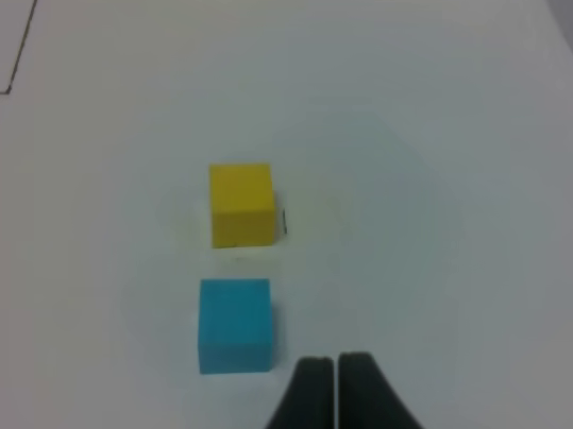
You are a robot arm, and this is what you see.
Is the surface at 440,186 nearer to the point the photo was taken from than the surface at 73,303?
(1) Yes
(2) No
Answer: (2) No
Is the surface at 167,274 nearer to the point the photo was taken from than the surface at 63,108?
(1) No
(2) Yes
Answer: (2) Yes
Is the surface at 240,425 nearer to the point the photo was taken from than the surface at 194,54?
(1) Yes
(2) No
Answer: (1) Yes
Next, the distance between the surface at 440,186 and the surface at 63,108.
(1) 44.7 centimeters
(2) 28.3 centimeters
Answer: (2) 28.3 centimeters
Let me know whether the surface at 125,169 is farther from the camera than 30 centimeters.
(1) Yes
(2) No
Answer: (1) Yes
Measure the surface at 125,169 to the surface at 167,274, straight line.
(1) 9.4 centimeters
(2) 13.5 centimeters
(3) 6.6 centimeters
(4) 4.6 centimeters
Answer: (1) 9.4 centimeters
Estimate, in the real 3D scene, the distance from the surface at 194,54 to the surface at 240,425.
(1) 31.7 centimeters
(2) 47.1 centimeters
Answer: (1) 31.7 centimeters
